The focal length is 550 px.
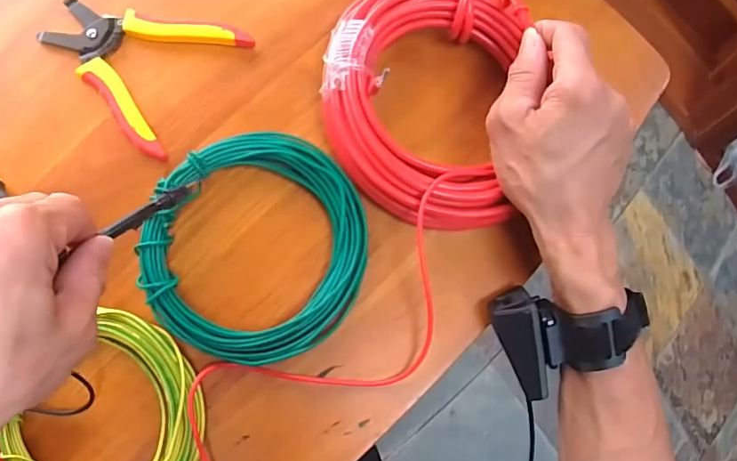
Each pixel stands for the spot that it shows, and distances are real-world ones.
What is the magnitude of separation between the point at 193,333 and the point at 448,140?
0.699 ft

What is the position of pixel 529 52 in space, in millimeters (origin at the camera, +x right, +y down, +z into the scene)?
(104, -107, 313)

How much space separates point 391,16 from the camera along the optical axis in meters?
0.349

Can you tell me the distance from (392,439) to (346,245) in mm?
774

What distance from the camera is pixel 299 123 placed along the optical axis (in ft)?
1.197

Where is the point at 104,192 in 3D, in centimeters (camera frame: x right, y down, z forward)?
(-17.3, -2.8, 33.2)

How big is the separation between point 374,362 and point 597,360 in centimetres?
13.9

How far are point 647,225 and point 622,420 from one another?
106.9 centimetres

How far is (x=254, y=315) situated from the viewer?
33.0cm

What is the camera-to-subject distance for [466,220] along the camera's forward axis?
32.9 cm

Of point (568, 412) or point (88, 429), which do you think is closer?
point (88, 429)

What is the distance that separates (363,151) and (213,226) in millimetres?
107

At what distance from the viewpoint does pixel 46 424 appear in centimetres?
28.4

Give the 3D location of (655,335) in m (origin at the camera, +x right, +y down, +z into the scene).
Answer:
(0.689, 0.209, 1.132)

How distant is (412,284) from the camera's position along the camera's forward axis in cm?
34.4

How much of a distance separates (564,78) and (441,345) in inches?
6.92

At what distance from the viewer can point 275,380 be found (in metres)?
0.316

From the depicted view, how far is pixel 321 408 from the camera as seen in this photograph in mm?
317

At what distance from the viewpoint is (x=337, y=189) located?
13.12 inches
